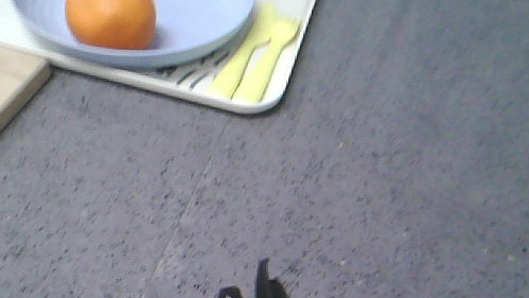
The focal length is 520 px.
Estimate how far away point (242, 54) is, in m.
0.49
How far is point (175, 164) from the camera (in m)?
0.39
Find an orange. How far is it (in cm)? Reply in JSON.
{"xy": [110, 12], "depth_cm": 41.8}
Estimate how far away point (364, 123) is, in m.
0.45
